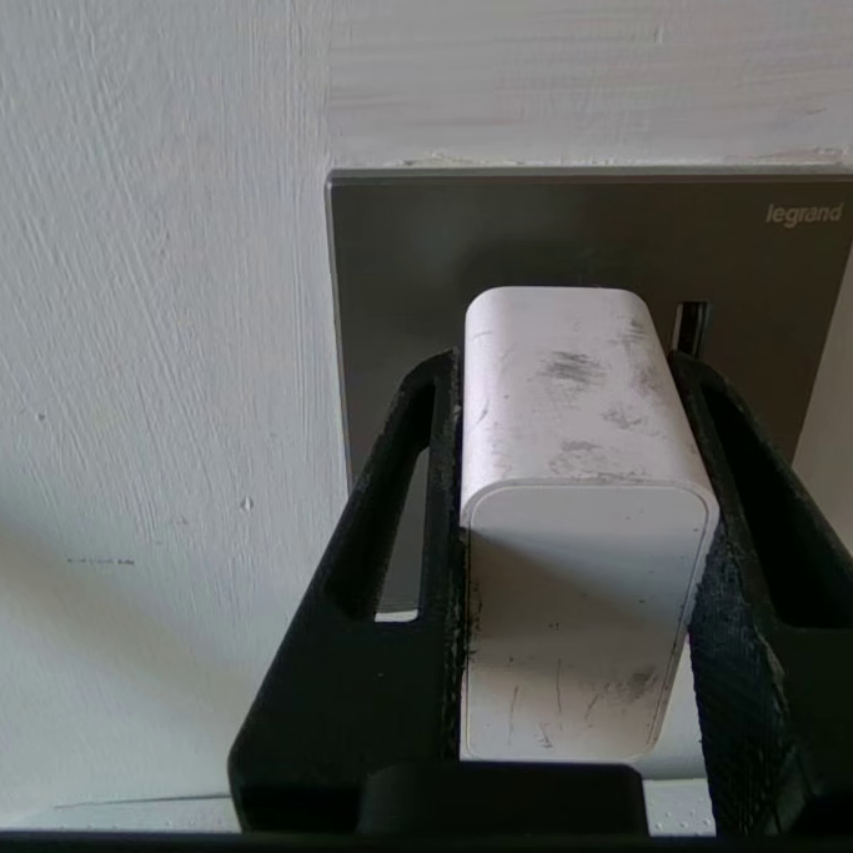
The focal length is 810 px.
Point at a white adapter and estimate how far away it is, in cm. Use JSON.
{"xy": [590, 513], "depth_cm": 9.1}
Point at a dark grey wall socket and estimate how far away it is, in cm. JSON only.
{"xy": [723, 242], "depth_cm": 13.0}
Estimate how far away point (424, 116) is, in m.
0.123
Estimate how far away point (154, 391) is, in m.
0.143
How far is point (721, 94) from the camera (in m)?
0.126
